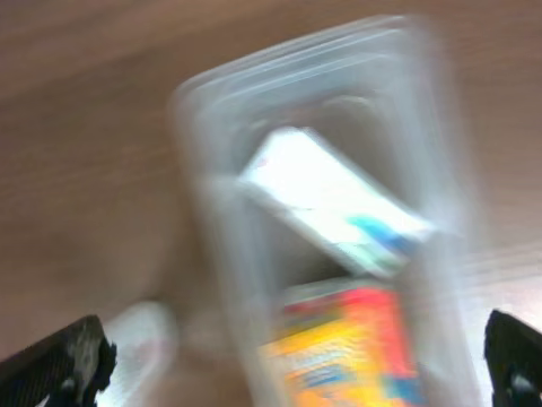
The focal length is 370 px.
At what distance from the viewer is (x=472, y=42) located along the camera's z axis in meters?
0.272

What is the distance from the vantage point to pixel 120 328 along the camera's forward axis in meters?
0.280

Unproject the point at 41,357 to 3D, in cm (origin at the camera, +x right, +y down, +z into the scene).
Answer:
(-4.5, 3.0, 7.2)

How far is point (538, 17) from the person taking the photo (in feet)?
0.865

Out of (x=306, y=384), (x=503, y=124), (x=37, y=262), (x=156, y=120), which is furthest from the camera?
(x=37, y=262)

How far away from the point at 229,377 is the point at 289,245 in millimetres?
131

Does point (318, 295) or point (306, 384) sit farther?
point (318, 295)

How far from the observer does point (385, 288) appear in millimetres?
298

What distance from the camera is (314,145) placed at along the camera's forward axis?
267 millimetres

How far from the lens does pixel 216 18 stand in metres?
0.299

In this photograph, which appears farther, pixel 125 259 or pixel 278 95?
pixel 125 259

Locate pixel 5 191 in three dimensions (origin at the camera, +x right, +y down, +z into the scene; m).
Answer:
(-0.246, -0.011, 0.343)

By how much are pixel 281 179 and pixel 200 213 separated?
0.279 feet

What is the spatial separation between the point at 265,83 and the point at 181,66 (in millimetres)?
74

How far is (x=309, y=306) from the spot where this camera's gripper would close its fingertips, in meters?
0.175

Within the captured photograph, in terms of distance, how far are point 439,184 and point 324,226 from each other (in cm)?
9.9

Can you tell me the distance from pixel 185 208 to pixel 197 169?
1.40 inches

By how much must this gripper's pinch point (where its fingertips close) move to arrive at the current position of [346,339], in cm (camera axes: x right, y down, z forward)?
(4.3, 4.8, 12.7)

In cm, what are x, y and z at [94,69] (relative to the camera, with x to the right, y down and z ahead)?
(-15.3, -11.6, 31.9)

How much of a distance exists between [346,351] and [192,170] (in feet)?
0.615

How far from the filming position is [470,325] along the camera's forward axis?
0.958ft

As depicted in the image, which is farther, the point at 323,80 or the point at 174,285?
the point at 174,285

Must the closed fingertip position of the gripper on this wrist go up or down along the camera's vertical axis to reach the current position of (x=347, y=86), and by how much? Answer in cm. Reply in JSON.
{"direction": "up", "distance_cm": 12.7}

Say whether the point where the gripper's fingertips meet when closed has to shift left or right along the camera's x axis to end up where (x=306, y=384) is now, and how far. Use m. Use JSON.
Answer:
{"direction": "right", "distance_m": 0.020}

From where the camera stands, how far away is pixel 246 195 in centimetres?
30.9

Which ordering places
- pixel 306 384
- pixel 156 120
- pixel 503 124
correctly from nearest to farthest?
pixel 306 384 < pixel 503 124 < pixel 156 120

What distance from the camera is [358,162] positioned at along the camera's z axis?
0.293m
